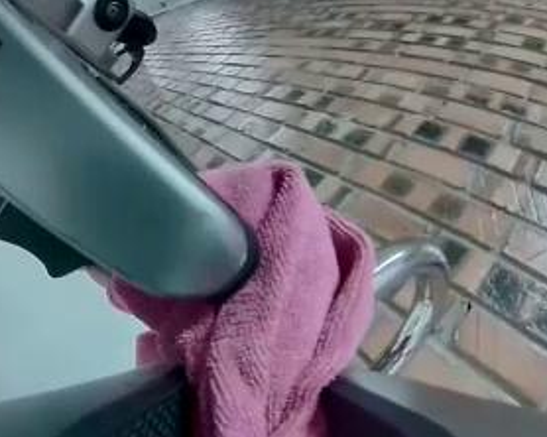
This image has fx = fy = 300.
camera depth of the surface at (473,85) (centimetres):
45.4
farther object (the surface at (246,2) | the surface at (451,81)):
surface at (246,2)
the surface at (408,62) rearward offset from the surface at (189,274) (centimetres):
49.8
more distant of the surface at (447,103) / the surface at (540,187):
surface at (447,103)
dist the surface at (451,81) to the surface at (473,85) (centimetres):
4.2
the surface at (408,62) → the surface at (447,103) length (centimetres):
17.4
